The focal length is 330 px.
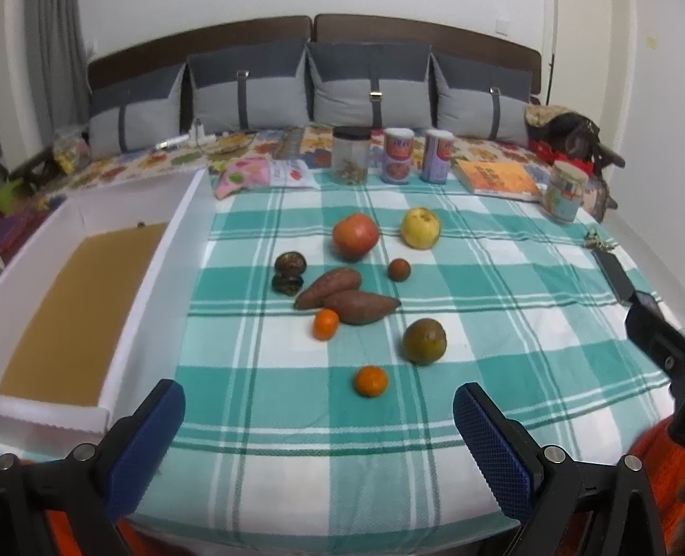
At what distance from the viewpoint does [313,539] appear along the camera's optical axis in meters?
0.204

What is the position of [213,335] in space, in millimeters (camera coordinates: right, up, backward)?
(-153, -68, -361)

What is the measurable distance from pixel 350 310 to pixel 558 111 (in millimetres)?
1613

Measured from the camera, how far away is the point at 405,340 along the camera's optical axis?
335 mm

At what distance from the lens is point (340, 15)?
1182mm

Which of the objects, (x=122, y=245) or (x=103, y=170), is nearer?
(x=122, y=245)

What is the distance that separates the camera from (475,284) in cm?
44.7

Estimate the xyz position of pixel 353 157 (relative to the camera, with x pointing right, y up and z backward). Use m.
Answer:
(0.025, 0.254, -0.655)

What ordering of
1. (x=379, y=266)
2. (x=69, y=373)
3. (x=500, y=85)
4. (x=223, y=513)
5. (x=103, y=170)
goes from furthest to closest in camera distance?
(x=500, y=85)
(x=103, y=170)
(x=379, y=266)
(x=69, y=373)
(x=223, y=513)

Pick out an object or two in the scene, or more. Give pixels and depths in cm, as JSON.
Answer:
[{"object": "greenish round fruit", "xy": [424, 341], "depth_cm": 32.0}, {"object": "red apple", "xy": [355, 235], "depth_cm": 44.2}, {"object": "yellow apple", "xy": [420, 227], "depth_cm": 48.4}, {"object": "small orange", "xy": [370, 381], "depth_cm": 30.1}, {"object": "worktop", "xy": [505, 342], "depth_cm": 36.4}, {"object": "white box", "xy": [147, 279], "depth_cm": 28.3}]

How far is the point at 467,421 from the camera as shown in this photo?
0.326 feet

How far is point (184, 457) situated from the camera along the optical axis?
0.797 feet

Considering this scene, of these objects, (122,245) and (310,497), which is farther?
(122,245)

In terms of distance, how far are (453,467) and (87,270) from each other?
61.0 cm

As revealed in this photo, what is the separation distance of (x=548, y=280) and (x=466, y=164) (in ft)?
1.352

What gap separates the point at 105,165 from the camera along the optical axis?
44.86 inches

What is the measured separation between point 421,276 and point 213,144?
3.697ft

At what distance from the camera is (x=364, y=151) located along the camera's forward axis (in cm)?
65.1
